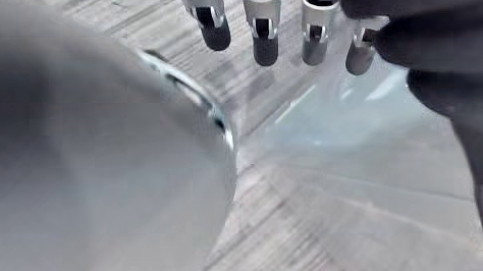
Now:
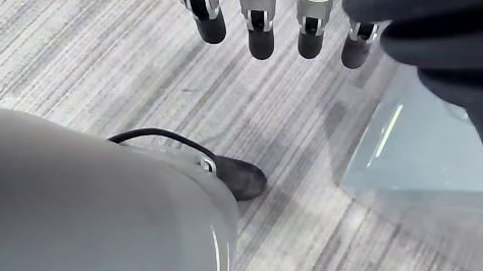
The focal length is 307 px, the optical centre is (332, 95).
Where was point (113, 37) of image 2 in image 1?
out of view
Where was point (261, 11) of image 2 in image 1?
moved
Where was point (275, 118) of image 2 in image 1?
[201, 64]
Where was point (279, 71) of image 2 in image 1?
hidden
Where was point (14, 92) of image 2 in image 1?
out of view
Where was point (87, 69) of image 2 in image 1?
out of view
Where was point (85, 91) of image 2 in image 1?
out of view
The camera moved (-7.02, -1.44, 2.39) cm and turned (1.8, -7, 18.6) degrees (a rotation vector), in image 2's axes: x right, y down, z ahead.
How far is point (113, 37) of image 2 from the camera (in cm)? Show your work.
In image 1: out of view, so can't triangulate
Depth ~ 54.9 cm
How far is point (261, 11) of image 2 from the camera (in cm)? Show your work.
In image 1: it moved, so can't triangulate
Depth ~ 17.2 cm
